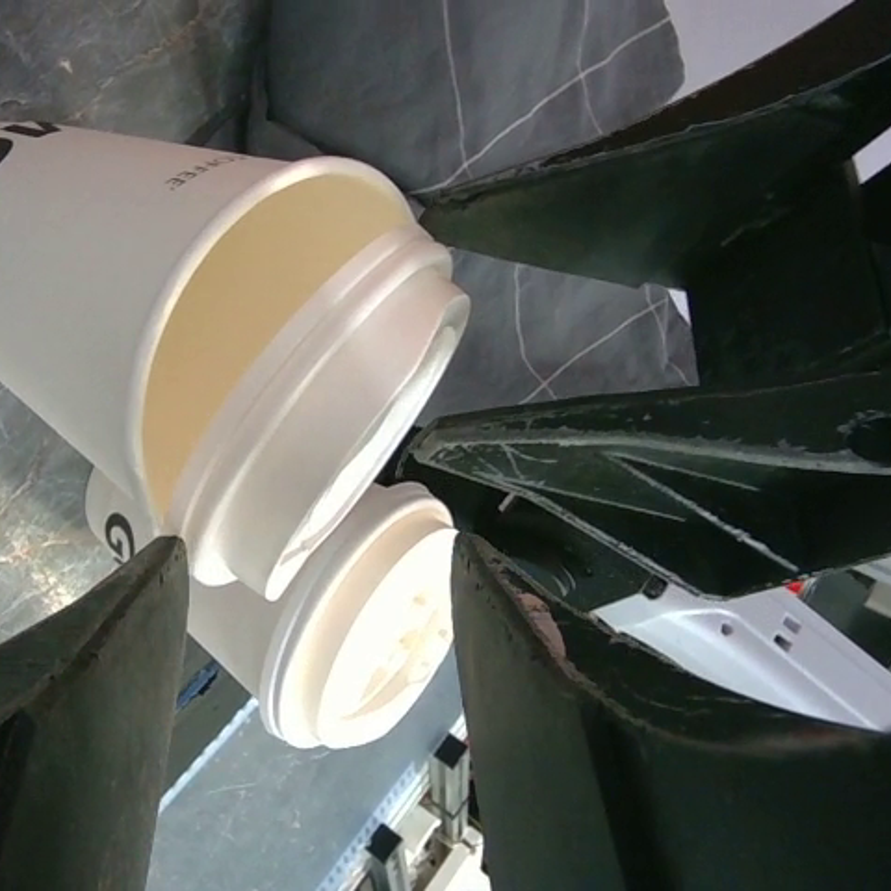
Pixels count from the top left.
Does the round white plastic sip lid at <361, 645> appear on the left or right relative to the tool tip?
Right.

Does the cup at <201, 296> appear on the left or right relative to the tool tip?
Left.

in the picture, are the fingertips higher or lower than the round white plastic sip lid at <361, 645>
Higher.

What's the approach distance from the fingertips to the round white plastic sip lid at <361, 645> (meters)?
Approx. 0.023 meters.

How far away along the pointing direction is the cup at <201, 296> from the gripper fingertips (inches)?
Approx. 1.1 inches.

